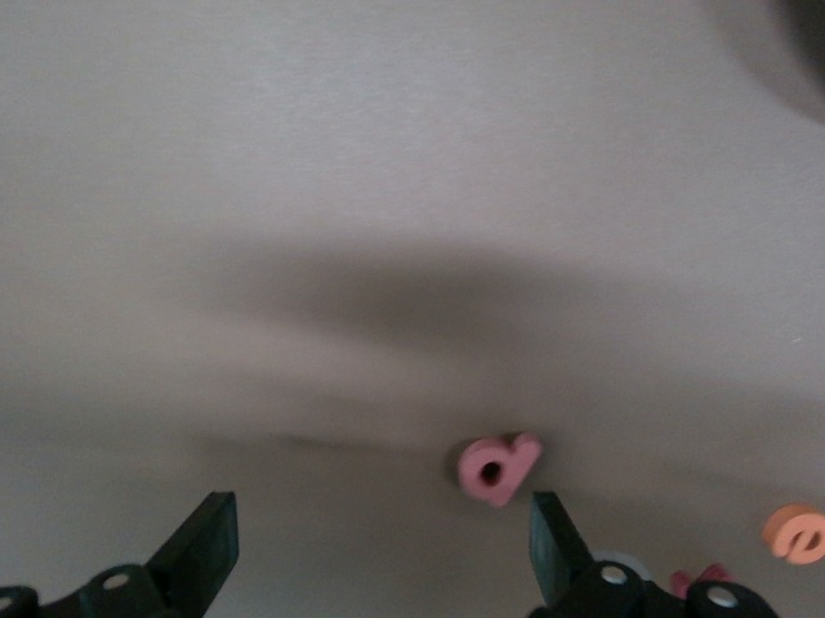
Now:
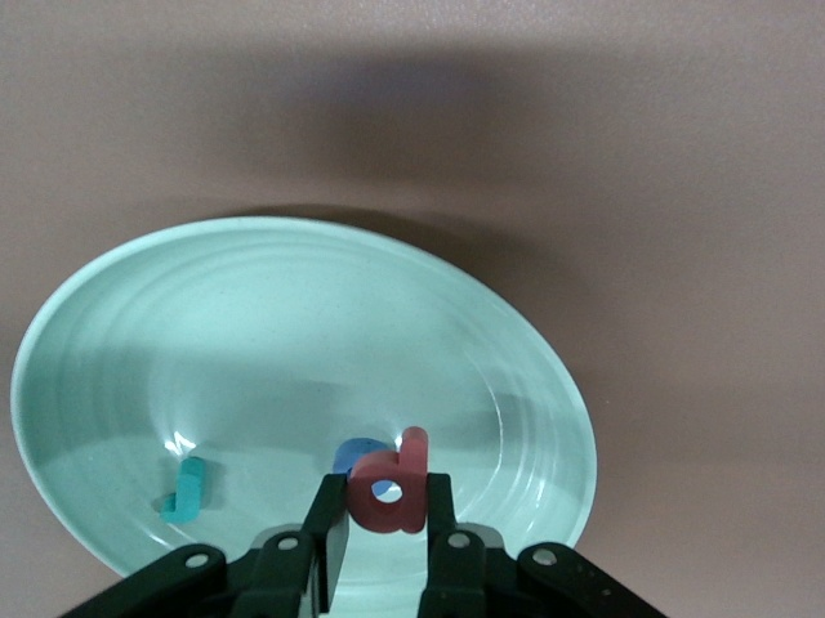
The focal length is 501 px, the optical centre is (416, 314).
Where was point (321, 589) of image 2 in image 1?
on the gripper
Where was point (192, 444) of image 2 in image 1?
out of view
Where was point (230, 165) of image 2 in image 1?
out of view
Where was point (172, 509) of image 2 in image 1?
out of view
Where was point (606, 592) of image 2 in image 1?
on the gripper
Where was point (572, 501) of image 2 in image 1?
out of view
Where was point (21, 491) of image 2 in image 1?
out of view
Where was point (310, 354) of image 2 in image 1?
out of view
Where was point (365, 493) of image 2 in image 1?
moved
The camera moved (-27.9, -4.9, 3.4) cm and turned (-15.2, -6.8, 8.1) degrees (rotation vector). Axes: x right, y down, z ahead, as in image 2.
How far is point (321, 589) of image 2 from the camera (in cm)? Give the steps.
Match in image 1: it moves with the camera, so can't triangulate
Depth by eye ≈ 12.6 cm
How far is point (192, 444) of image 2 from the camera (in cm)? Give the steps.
Match in image 1: out of view, so can't triangulate
Depth by eye ≈ 19.3 cm
